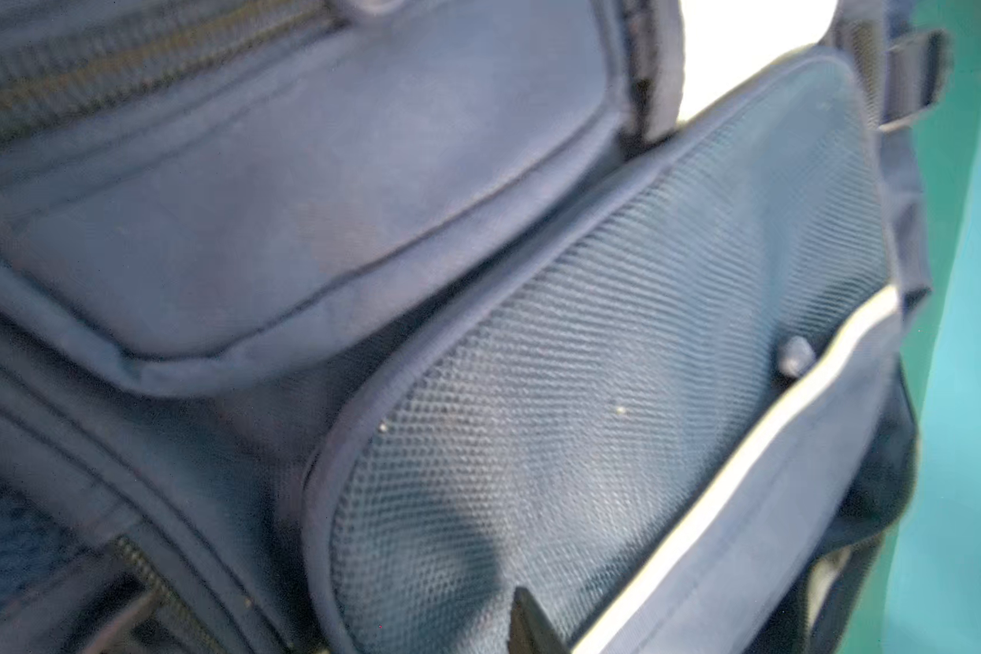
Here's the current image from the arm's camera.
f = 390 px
Along the gripper's pointing direction, the grey reflective strip at x=878, y=309 lies ahead of the fingertips by 0.065 m.
To grasp the grey reflective strip at x=878, y=309, the jaws have to slide right.
To line the gripper up with the zipper at x=73, y=78, it needs to move 0.043 m to the left.
